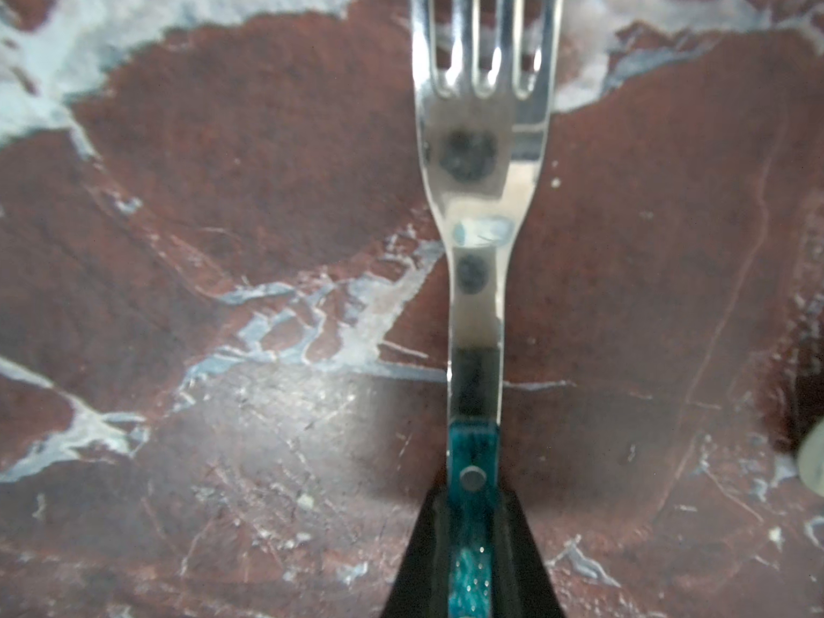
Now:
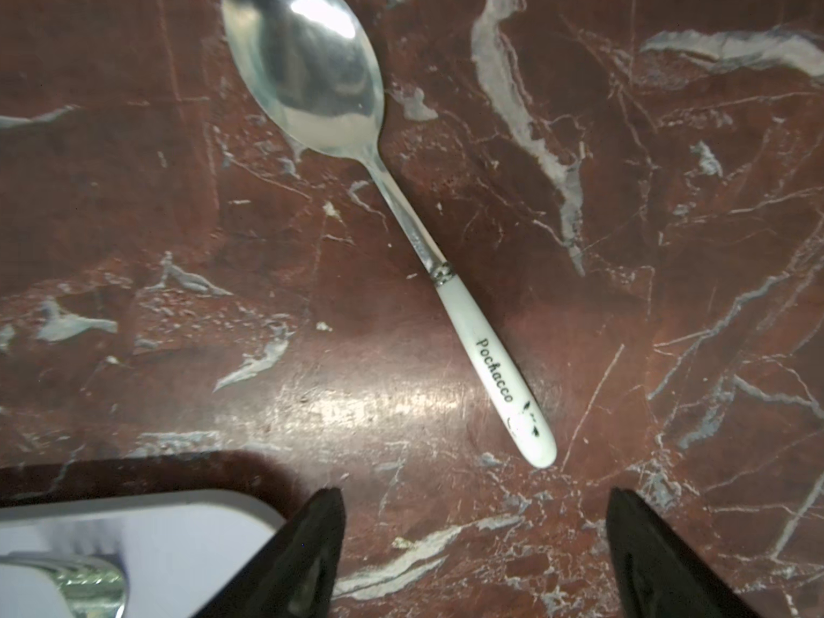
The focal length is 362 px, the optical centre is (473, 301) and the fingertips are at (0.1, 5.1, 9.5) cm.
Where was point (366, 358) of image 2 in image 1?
out of view
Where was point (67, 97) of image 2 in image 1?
[566, 372]
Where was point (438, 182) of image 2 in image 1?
out of view
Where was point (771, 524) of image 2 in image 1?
out of view
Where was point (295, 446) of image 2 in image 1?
out of view
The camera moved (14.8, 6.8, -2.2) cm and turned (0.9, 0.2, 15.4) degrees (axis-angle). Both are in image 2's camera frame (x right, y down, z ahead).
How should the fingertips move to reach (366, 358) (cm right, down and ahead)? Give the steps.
Same point in image 1: out of view, so can't triangulate
Estimated depth ≈ 13.9 cm
Right of the camera ≈ -4.1 cm
Down from the camera ≈ 2.0 cm
From the fingertips = (right, down, depth) − fingertips = (-4.1, 2.0, 13.9) − (0.1, 5.1, 9.5) = (-4.2, -3.1, 4.4) cm
Would closing now pinch that exact spot? no
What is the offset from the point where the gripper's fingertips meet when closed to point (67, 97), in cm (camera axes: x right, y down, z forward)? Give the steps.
Same point in image 1: (566, 372)
Lens distortion: small
Corrected for the turn = (566, 372) rotated by (-0.9, -0.2, -15.4) degrees = (581, 351)
Shift in x = 581 − 67 = 514 px
Pixels from centre = 581 − 473 = 108 px
Depth = (focal length × move right − pixels from centre × move ahead) ÷ shift = (362 × 14.8 − 108 × (-2.2)) ÷ 514 = (5357.6 − (-237.6)) ÷ 514 = 5595.2 ÷ 514 = 10.9 cm
Right of the camera ≈ -12.3 cm
Down from the camera ≈ -5.7 cm
From the fingertips = (right, down, depth) − fingertips = (-12.3, -5.7, 10.9) − (0.1, 5.1, 9.5) = (-12.4, -10.8, 1.4) cm
Would closing now pinch that exact spot? no
